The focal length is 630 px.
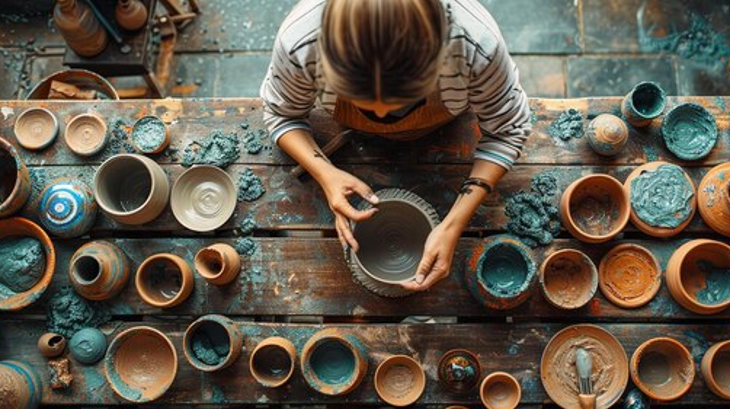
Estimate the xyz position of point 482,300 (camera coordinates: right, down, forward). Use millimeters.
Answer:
(431, 352, 2319)

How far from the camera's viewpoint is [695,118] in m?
2.49

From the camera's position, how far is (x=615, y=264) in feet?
7.86

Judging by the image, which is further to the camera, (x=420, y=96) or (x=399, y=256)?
(x=399, y=256)

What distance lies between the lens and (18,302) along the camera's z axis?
7.69 ft

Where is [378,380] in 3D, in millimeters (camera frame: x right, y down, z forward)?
(51, 641, 2317)

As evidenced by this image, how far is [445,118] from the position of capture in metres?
2.34

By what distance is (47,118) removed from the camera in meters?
2.58

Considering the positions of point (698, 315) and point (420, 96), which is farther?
point (698, 315)

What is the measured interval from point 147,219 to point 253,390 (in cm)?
76

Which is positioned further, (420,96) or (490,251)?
(490,251)

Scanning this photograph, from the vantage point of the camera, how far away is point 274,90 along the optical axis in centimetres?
221

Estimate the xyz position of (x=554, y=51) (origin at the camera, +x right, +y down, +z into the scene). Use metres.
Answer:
(1.08, -0.87, 3.55)

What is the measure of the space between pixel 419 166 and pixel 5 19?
2778mm

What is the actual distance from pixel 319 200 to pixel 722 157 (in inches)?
62.9

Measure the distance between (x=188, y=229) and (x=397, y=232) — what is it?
807 millimetres

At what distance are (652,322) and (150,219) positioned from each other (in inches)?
76.5

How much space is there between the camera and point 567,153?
2.50 metres

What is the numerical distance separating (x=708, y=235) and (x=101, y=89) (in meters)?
2.72

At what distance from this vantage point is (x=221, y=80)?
3.63m

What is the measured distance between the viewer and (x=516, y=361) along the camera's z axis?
234cm
